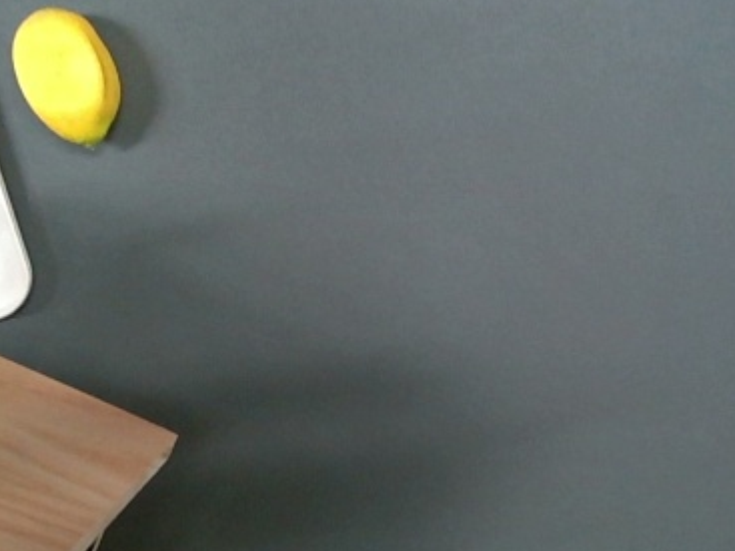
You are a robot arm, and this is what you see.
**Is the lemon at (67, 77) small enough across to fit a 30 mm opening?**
No

